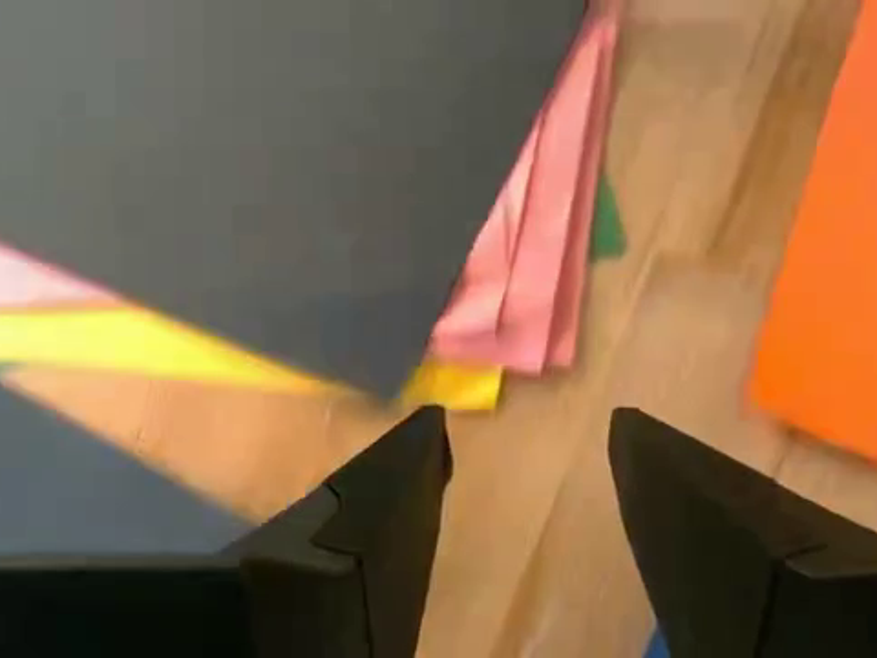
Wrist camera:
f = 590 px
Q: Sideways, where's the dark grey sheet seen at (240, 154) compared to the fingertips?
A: 9.1 cm to the left
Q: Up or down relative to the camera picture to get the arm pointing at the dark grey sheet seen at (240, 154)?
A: Up
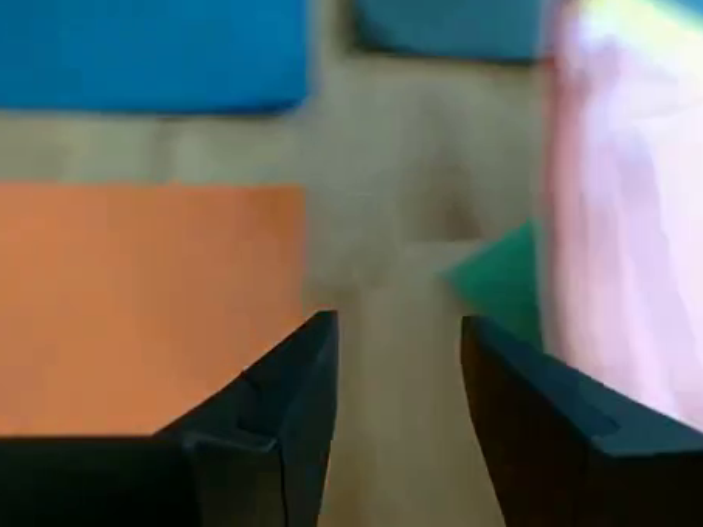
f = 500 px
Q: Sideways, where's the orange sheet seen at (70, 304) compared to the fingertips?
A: 11.4 cm to the left
